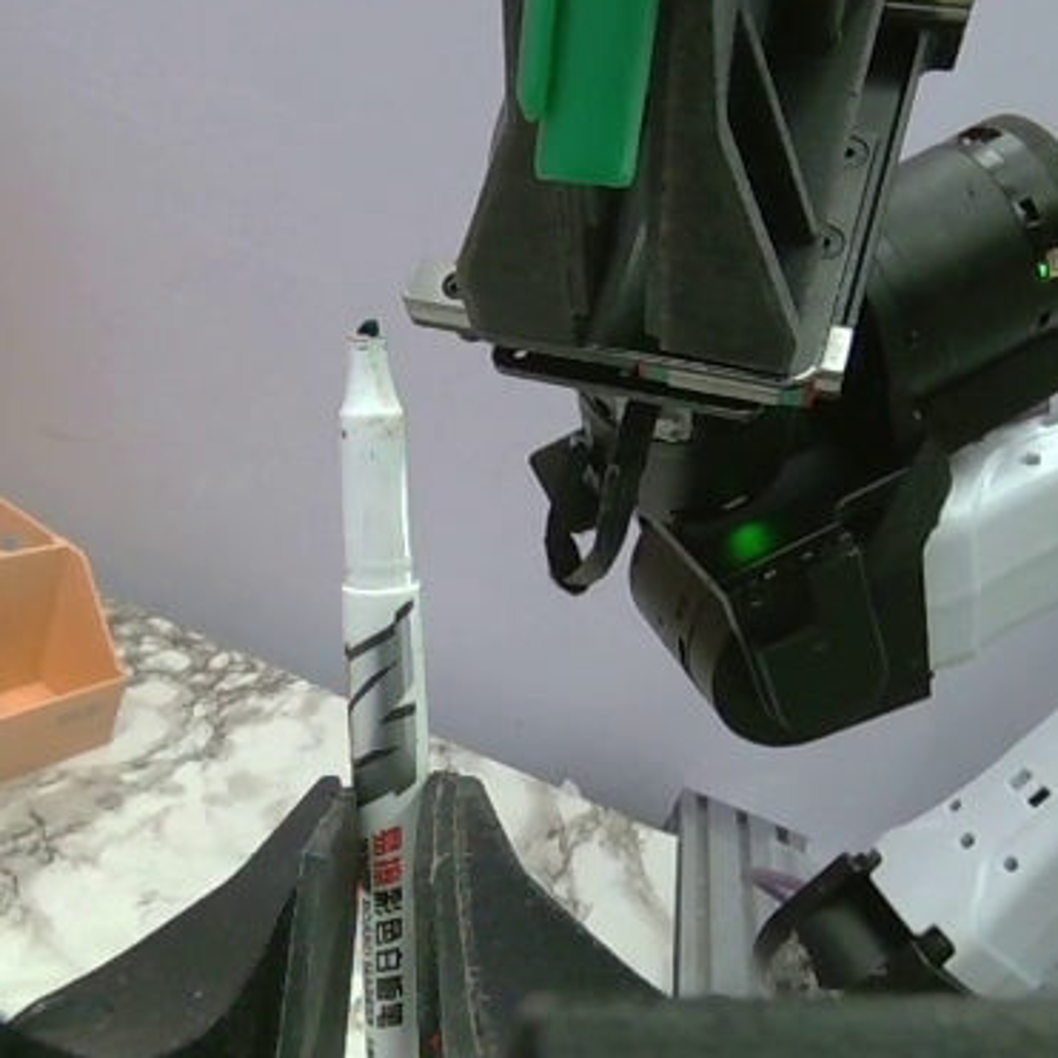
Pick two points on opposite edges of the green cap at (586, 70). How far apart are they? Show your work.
Physical size ≈ 1.4 cm
Endpoints: (520, 64), (648, 77)
Size in pixels = √((648 - 520)² + (77 - 64)²) = 129 px
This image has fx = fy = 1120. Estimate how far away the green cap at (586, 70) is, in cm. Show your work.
Depth = focal length × physical size / size in pixels = 1120 × 1.4 / 129 = 12.2 cm
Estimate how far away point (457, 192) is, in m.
0.638
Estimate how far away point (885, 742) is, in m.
0.723
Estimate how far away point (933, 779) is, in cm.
72.5
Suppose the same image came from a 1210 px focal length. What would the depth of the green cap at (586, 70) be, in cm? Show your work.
Depth = focal length × physical size / size in pixels = 1210 × 1.4 / 129 = 13.1 cm
